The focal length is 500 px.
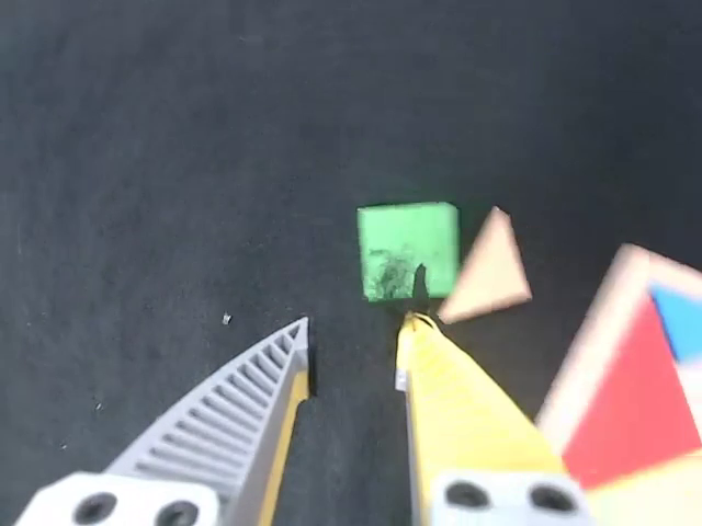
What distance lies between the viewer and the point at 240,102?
0.195m

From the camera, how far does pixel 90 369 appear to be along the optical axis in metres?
0.208

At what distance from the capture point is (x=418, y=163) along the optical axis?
0.633ft

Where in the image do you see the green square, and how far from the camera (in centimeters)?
(408,250), 18.7 centimeters

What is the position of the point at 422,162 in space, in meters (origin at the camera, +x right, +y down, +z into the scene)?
(0.032, -0.036, 0.193)

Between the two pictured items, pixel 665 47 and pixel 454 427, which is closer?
pixel 454 427

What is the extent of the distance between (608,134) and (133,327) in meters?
0.200

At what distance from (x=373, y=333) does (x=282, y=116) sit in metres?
0.093

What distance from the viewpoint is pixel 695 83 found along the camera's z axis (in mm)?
184

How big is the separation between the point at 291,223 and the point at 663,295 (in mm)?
144

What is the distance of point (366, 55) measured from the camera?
19.1 centimetres

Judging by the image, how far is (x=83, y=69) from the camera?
19.8cm

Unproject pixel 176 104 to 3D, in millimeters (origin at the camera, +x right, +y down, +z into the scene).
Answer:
(-64, -60, 197)

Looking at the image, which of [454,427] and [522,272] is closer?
[454,427]

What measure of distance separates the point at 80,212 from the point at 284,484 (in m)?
0.139

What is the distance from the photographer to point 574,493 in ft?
0.242

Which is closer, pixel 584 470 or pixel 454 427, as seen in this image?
pixel 454 427

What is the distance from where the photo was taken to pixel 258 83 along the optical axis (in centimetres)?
19.5
